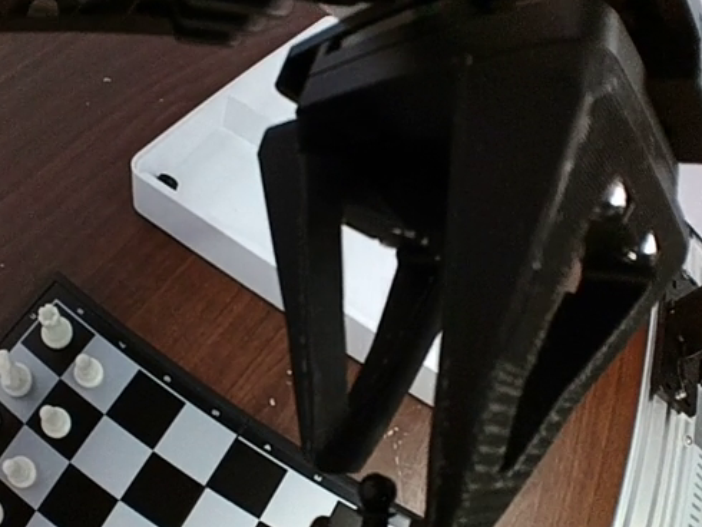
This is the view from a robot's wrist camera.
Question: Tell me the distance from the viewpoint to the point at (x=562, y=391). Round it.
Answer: Maybe 8 cm.

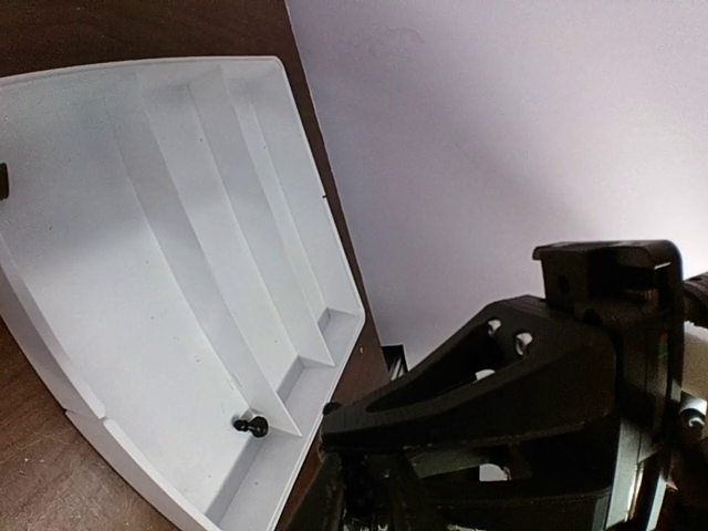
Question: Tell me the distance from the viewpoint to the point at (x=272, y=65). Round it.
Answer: Maybe 27 cm.

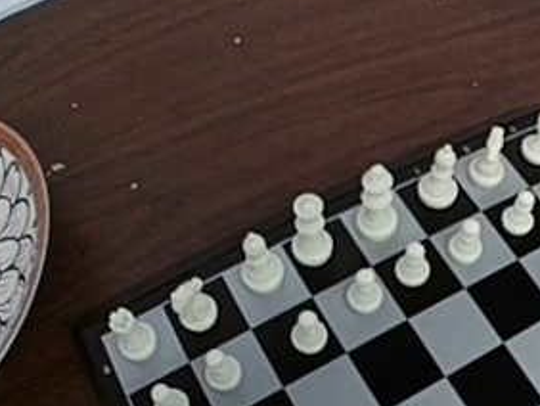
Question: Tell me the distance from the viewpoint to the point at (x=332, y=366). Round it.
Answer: Maybe 27 cm.

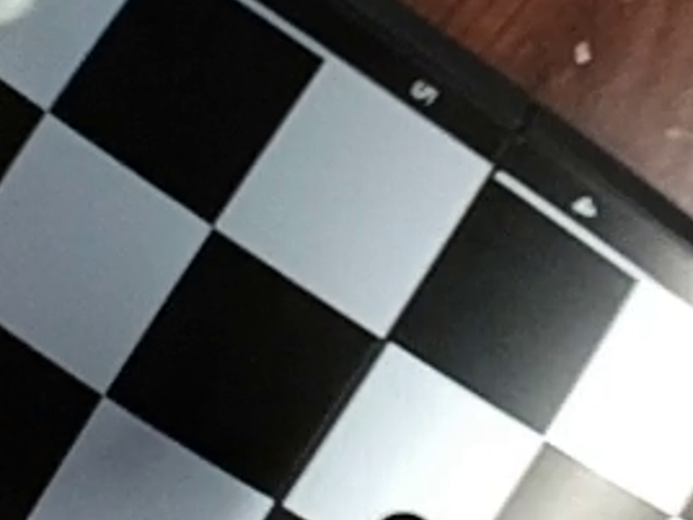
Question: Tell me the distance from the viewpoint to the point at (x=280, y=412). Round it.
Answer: Maybe 14 cm.

